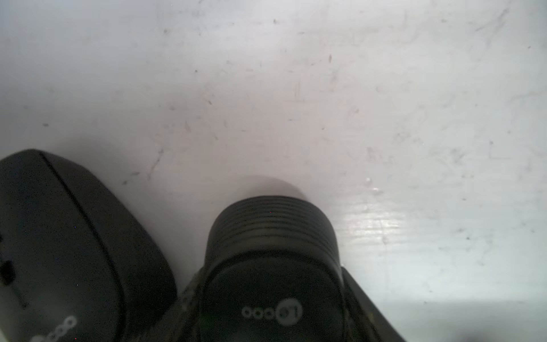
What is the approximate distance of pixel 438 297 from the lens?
9.4 cm

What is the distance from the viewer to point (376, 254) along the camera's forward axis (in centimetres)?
9.2

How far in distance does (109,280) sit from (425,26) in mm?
150

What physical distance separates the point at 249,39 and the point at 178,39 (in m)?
0.03

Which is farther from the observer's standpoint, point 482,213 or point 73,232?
point 482,213

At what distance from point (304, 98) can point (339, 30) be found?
0.096 ft

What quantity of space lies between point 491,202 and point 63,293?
0.17 m

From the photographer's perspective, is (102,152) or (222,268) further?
(102,152)

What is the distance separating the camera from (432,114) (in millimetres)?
83

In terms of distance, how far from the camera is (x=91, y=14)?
80 millimetres

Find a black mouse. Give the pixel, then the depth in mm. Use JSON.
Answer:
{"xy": [125, 251], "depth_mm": 70}

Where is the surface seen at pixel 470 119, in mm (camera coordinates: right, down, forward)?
(86, -19, 83)

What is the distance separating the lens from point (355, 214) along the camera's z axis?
8.9 centimetres

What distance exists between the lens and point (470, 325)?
9.6 centimetres

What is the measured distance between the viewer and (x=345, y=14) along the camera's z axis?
7.9 cm

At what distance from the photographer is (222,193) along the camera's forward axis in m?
0.09

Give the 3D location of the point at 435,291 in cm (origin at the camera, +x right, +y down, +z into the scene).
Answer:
(8.0, 5.7, 9.4)
